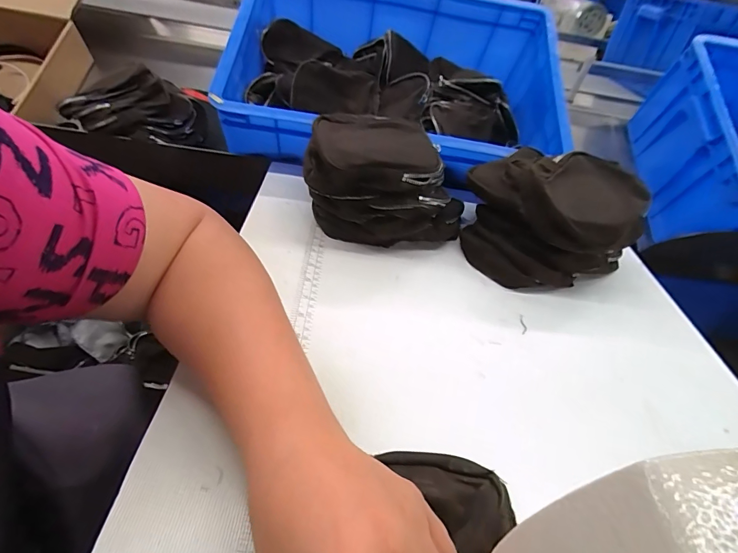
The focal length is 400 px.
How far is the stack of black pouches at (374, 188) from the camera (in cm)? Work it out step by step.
Endpoints: (311, 204), (464, 205)
True span ≈ 18.2 cm
Span in pixels = sqrt((464 - 311)^2 + (205 - 204)^2) = 153 px
Depth = focal length * true span / span in pixels = 400 * 18.2 / 153 = 47.6 cm
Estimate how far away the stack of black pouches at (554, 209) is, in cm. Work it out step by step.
Endpoints: (461, 229), (643, 229)
True span ≈ 22.3 cm
Span in pixels = 643 - 461 = 182 px
Depth = focal length * true span / span in pixels = 400 * 22.3 / 182 = 49.0 cm
